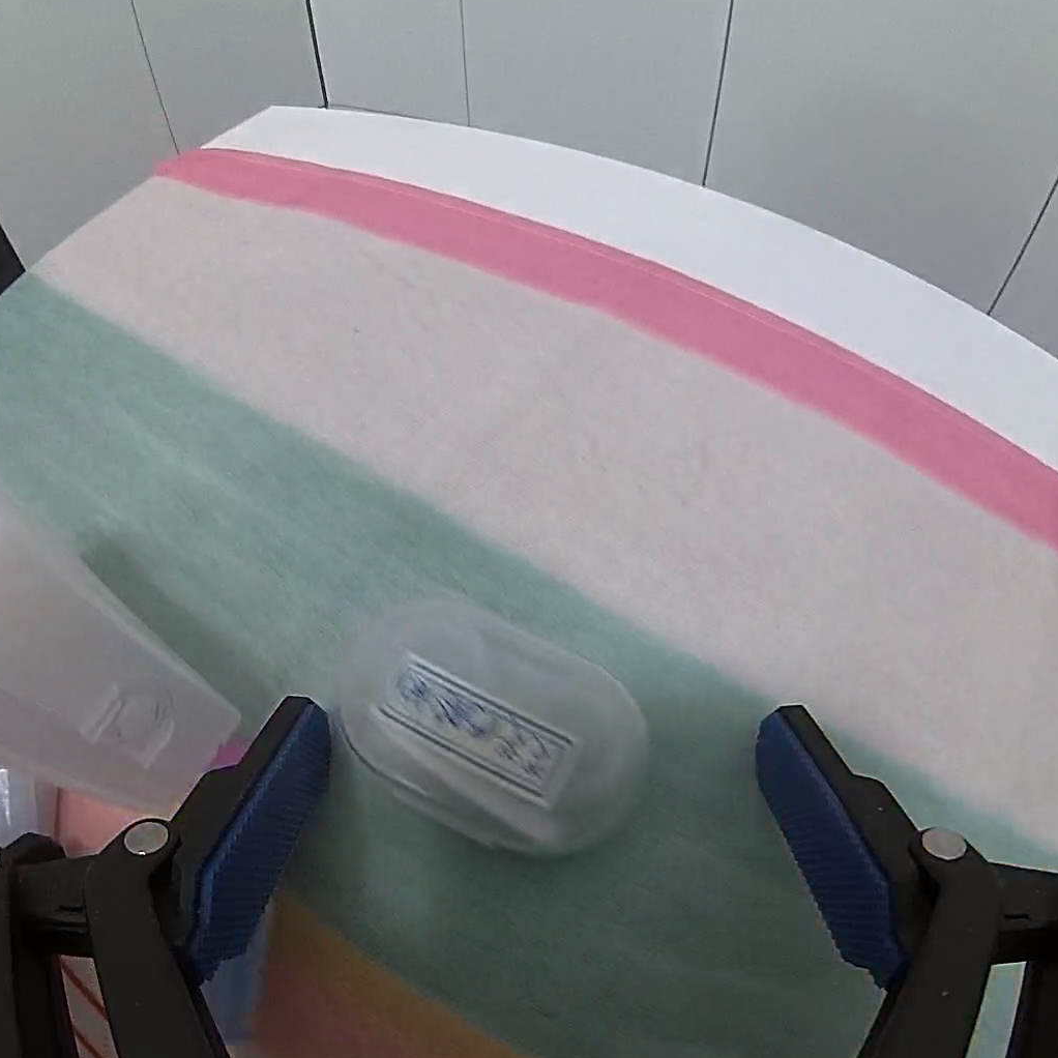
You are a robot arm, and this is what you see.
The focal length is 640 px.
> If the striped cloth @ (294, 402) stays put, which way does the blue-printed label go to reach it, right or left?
Left.
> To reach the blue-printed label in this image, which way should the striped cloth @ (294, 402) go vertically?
Down.
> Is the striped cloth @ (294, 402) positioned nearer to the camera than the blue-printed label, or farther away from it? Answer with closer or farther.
Farther.
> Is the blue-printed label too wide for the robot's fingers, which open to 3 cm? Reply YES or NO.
NO.
